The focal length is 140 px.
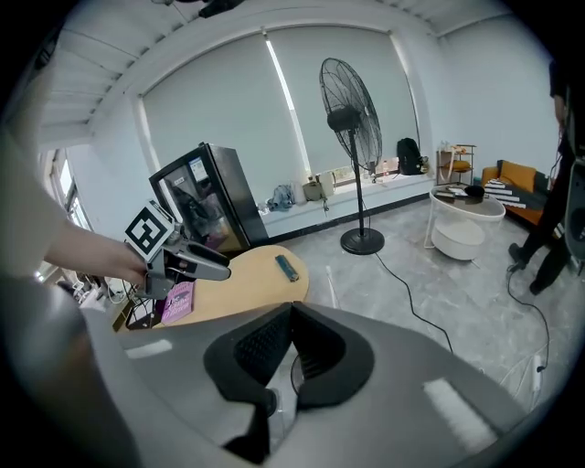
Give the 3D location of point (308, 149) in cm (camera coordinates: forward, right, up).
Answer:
(139.0, 20.2, 96.0)

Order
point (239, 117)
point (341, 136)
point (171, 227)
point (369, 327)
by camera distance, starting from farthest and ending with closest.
point (239, 117), point (341, 136), point (171, 227), point (369, 327)

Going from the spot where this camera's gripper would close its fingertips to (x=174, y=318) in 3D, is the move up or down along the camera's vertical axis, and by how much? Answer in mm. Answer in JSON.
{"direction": "down", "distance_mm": 297}

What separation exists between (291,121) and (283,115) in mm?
99

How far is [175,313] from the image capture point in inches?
17.31

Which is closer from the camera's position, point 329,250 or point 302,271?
point 302,271

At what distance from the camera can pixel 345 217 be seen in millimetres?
1574

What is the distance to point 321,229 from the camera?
1.63 meters

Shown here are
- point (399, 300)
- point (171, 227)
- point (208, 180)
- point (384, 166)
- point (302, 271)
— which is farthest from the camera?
point (384, 166)

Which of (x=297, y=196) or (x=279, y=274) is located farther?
(x=297, y=196)

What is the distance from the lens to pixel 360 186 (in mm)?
996

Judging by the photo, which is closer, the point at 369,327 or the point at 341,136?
the point at 369,327

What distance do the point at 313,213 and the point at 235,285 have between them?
1.19 m

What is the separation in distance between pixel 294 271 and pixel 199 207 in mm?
600

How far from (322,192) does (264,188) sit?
67.5 centimetres

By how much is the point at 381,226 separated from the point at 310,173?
100.3cm

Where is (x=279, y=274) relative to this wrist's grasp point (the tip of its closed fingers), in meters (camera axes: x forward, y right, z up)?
(0.434, -0.037, -0.103)

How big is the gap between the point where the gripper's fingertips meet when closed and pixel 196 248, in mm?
245

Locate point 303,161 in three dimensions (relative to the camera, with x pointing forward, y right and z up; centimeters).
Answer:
(146.7, 15.5, 85.0)

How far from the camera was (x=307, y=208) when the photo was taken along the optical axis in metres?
1.49

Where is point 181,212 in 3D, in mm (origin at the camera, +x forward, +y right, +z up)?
(653, -607, 130)

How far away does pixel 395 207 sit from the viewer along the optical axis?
1.55 m

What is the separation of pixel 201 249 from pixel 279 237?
4.514 ft

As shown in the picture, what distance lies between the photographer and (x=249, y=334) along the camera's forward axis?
0.06 meters

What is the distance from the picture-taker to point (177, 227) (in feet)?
0.70

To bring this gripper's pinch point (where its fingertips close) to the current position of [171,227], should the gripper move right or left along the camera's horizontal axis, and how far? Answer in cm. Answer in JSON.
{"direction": "left", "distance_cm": 16.8}

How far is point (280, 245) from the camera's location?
5.301 ft
